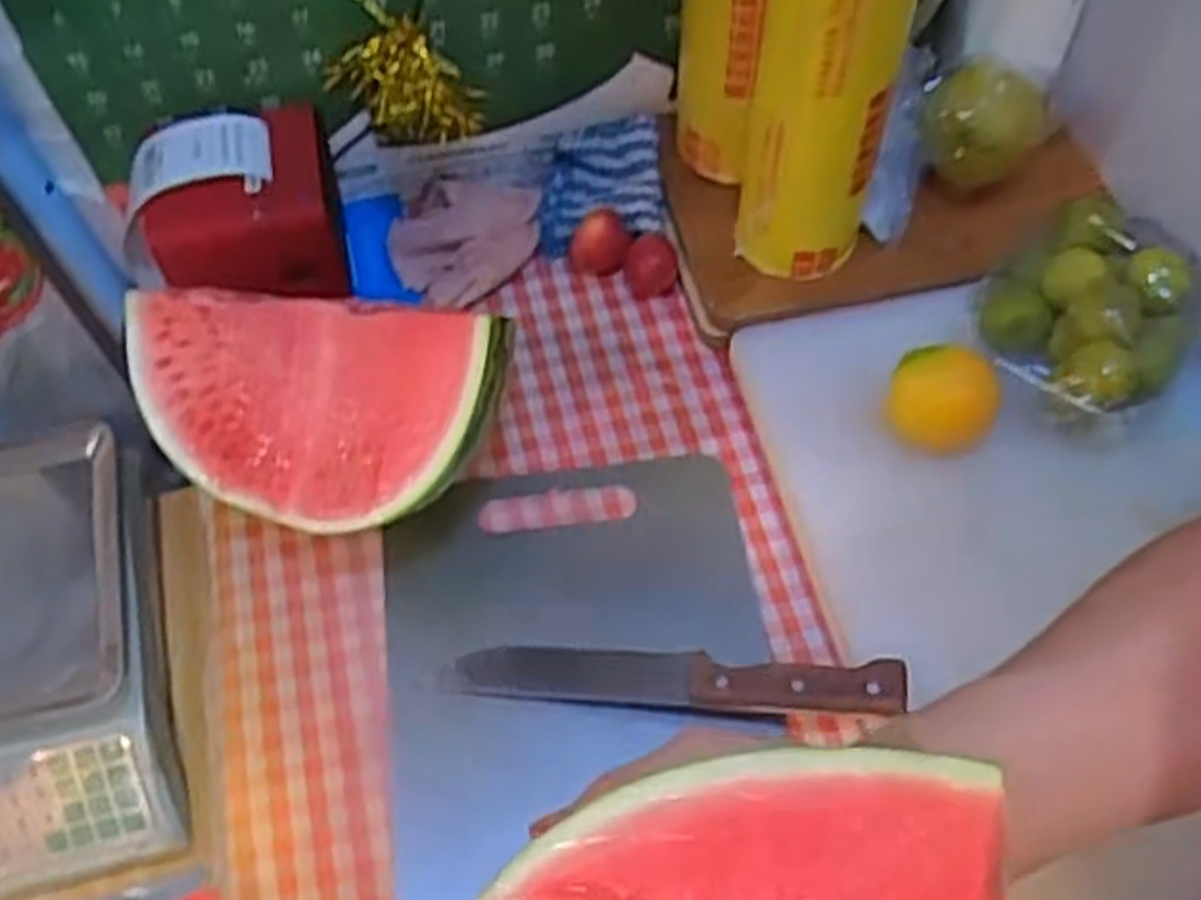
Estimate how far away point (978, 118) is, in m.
0.778
